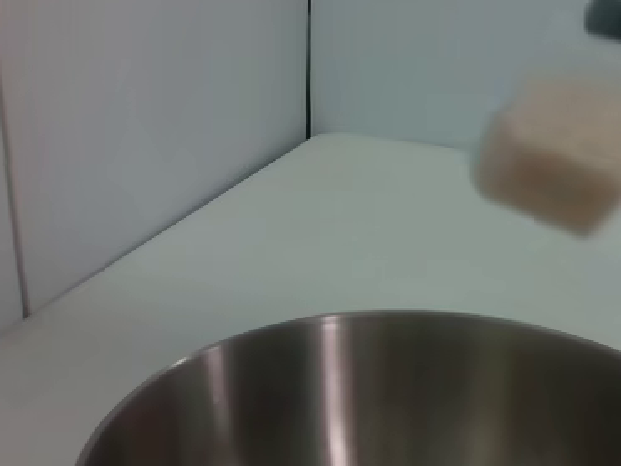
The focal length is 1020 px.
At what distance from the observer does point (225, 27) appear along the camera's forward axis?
0.742 m

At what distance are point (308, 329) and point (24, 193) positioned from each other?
0.238m

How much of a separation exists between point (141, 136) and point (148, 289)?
10.7 centimetres

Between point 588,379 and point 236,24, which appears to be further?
point 236,24

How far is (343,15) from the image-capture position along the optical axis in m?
0.868

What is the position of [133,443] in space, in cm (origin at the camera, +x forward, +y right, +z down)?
(34.1, -5.9, 7.0)

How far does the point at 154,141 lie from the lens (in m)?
0.678

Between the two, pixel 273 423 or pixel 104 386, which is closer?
pixel 273 423

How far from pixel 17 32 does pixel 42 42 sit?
20 millimetres

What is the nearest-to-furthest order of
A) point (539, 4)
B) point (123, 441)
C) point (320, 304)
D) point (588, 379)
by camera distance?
point (123, 441)
point (588, 379)
point (320, 304)
point (539, 4)

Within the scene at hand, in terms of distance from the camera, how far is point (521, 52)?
82.0 centimetres

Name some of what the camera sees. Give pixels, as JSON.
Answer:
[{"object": "cup", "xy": [596, 129]}]

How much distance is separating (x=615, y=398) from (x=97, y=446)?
0.188 meters

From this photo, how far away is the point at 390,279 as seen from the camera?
0.633 meters

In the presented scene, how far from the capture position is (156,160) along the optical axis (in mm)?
684

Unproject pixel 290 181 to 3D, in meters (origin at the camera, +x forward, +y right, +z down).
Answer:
(0.790, -0.016, -0.040)

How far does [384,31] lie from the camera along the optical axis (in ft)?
2.818

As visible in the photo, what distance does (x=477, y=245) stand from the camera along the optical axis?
26.75 inches
